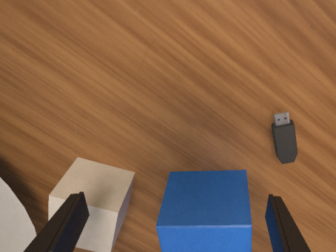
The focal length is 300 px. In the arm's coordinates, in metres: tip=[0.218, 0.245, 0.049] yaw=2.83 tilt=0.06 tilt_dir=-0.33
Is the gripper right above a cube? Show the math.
Cube: pixel (100, 199)
Going straight down, the gripper lands at: (190, 136)
Gap right in the picture ≈ -0.047 m
Gap up in the picture ≈ -0.026 m
Picture right, in the arm's axes = (cos(yaw), sin(yaw)) = (cos(2.83), sin(2.83)) = (-0.952, 0.307)
Picture up, in the arm's axes = (-sin(yaw), cos(yaw)) = (-0.307, -0.952)
Move = gap right · picture right + gap up · picture up = -0.047 · (-0.952, 0.307) + (-0.026) · (-0.307, -0.952) = (0.053, 0.010) m
Goal = tip + move = (0.218, 0.245) + (0.053, 0.010) = (0.271, 0.255) m
Distance to move = √(0.053² + 0.010²) = 0.054 m
Lined up (within 0.02 m)? 0.054 ≥ 0.02, so no
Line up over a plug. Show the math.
Plug: pixel (284, 137)
Going straight down, the gripper lands at: (190, 136)
Gap right in the picture ≈ 0.053 m
Gap up in the picture ≈ 0.006 m
Picture right, in the arm's axes = (cos(yaw), sin(yaw)) = (cos(2.83), sin(2.83)) = (-0.952, 0.307)
Picture up, in the arm's axes = (-sin(yaw), cos(yaw)) = (-0.307, -0.952)
Move = gap right · picture right + gap up · picture up = 0.053 · (-0.952, 0.307) + 0.006 · (-0.307, -0.952) = (-0.052, 0.011) m
Goal = tip + move = (0.218, 0.245) + (-0.052, 0.011) = (0.166, 0.256) m
Distance to move = √((-0.052)² + 0.011²) = 0.053 m
Lined up before the move (within 0.02 m)? 0.053 ≥ 0.02, so no
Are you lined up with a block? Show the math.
Block: pixel (206, 228)
Going straight down, the gripper lands at: (190, 136)
Gap right in the picture ≈ 0.012 m
Gap up in the picture ≈ -0.024 m
Picture right, in the arm's axes = (cos(yaw), sin(yaw)) = (cos(2.83), sin(2.83)) = (-0.952, 0.307)
Picture up, in the arm's axes = (-sin(yaw), cos(yaw)) = (-0.307, -0.952)
Move = gap right · picture right + gap up · picture up = 0.012 · (-0.952, 0.307) + (-0.024) · (-0.307, -0.952) = (-0.004, 0.027) m
Goal = tip + move = (0.218, 0.245) + (-0.004, 0.027) = (0.214, 0.272) m
Distance to move = √((-0.004)² + 0.027²) = 0.027 m
Lined up (within 0.02 m)? 0.027 ≥ 0.02, so no
